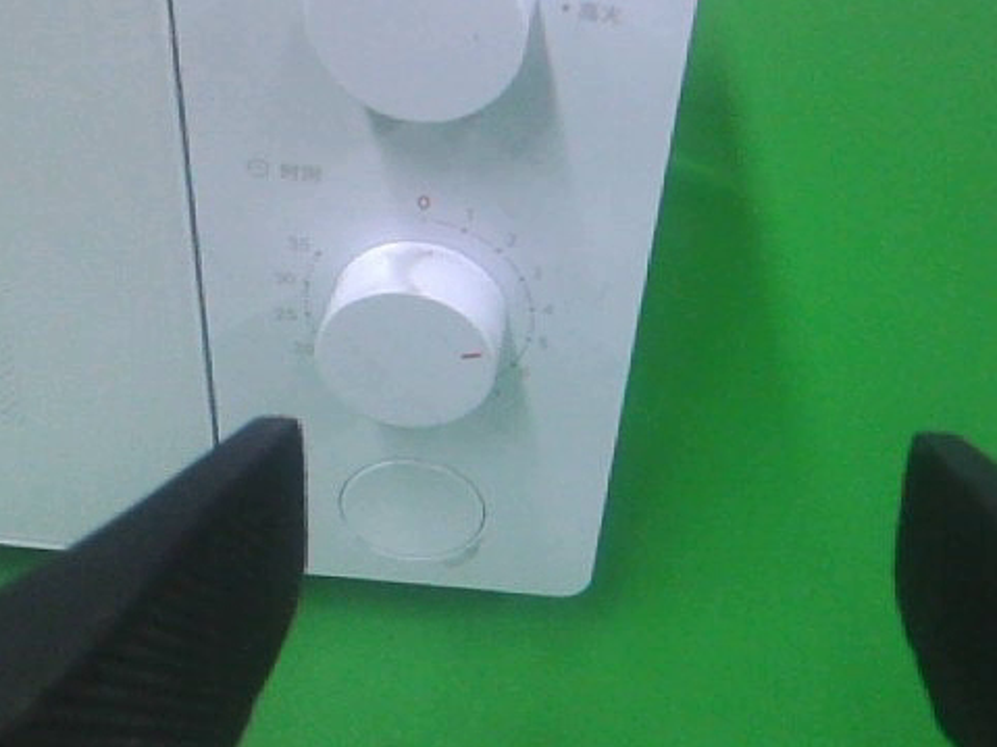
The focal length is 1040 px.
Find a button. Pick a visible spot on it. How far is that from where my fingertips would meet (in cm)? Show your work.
Where the fingertips would meet: pixel (616, 497), depth ≈ 12.0 cm
Button: pixel (413, 508), depth ≈ 25.5 cm
Ahead = object depth − fingertip depth = 25.5 − 12.0 = 13.5 cm
Right of the fingertips ≈ -5.0 cm
Down from the fingertips ≈ 3.7 cm
Distance = √(ahead² + right² + down²) = √(13.5² + (-5.0)² + 3.7²) = 14.9 cm
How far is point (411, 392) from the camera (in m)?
0.213
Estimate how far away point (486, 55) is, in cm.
17.4
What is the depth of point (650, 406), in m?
0.365
